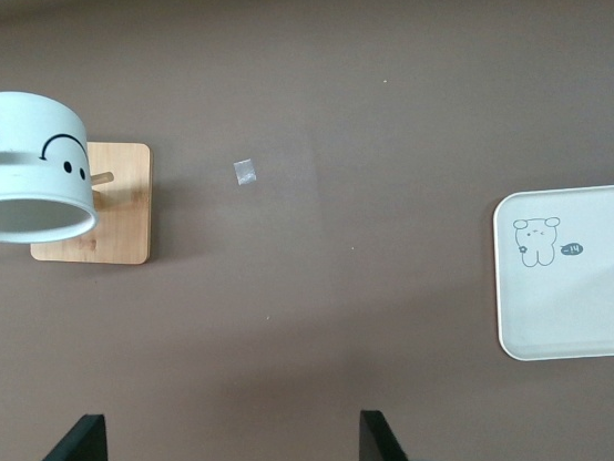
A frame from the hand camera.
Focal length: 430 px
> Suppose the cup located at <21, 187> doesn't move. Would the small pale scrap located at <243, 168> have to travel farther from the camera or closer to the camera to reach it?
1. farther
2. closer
2
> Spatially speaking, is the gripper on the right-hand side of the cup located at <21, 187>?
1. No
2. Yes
2
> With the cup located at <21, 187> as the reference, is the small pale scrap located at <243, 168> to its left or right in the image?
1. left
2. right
2
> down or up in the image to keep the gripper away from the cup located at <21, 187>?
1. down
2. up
1
